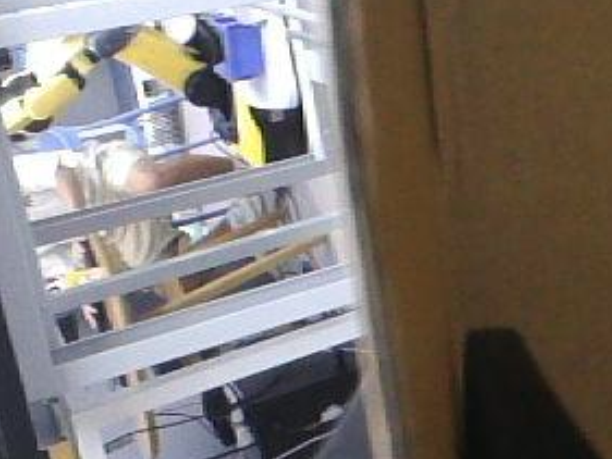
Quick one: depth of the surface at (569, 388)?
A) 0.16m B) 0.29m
A
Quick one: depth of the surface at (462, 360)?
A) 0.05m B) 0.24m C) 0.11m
C
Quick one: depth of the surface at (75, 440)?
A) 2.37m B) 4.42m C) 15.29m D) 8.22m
A
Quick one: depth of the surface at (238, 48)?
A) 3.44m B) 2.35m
B
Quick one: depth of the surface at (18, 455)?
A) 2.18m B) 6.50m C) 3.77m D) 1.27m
A
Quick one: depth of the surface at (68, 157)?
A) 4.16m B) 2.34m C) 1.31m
A
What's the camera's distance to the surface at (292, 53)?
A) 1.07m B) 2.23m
B
